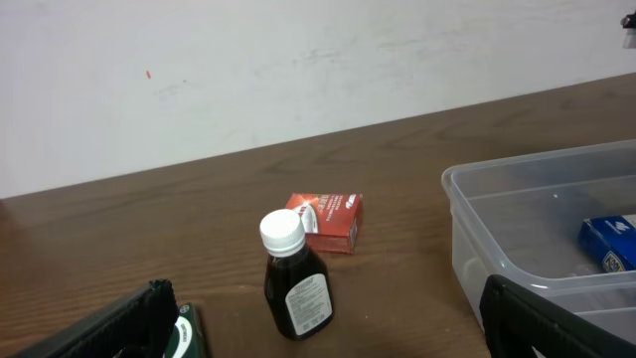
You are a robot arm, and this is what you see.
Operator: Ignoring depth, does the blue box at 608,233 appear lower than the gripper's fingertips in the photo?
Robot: no
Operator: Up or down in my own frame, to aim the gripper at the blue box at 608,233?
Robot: down
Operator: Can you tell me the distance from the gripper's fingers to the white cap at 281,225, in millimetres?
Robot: 128
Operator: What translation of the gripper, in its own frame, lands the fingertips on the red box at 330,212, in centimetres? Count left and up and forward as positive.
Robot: (-1.1, -11.3, 22.8)
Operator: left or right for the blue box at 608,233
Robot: right
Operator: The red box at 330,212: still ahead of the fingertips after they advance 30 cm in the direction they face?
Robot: no
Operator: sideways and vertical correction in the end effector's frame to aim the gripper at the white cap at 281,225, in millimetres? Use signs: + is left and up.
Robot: (26, -53)
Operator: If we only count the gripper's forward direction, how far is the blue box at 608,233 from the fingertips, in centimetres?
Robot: 14.8
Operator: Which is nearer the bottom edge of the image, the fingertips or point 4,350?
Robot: point 4,350
